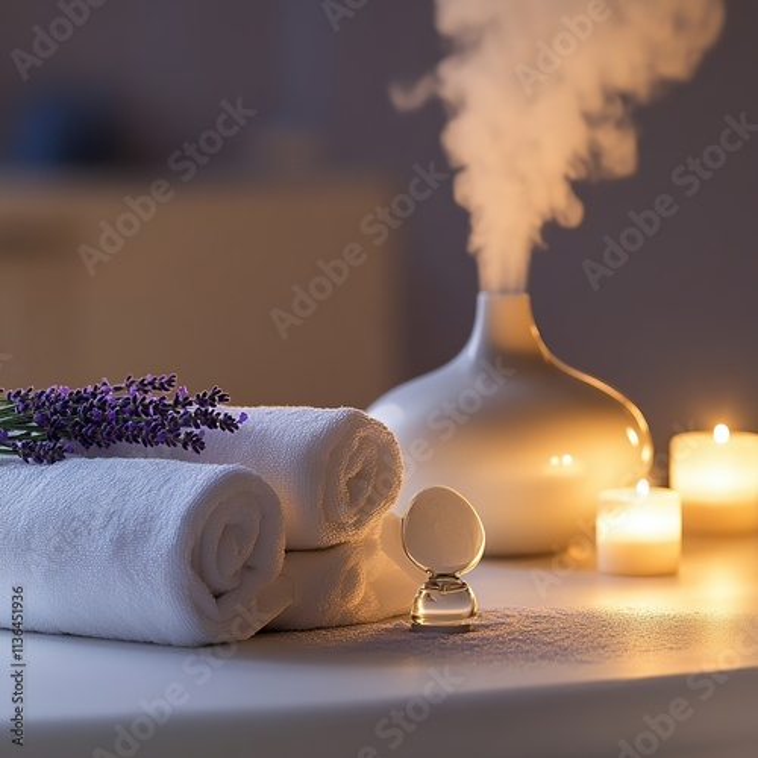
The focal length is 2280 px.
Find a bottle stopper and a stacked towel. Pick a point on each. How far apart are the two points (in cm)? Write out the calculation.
Bottle stopper: pixel (443, 558), depth: about 113.7 cm
Stacked towel: pixel (306, 469), depth: about 113.1 cm
Difference in the image plane: about 8.1 cm
Depth difference = 113.7 - 113.1 = 0.6 cm
Straight-line distance = sqrt(difference in the image plane^2 + depth difference^2) = sqrt(8.1^2 + 0.6^2) = 8.1 cm
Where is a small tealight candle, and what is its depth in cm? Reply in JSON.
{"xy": [638, 531], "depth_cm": 128.8}
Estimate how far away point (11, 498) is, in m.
1.136
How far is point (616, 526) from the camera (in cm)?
128.9
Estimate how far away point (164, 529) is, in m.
1.080
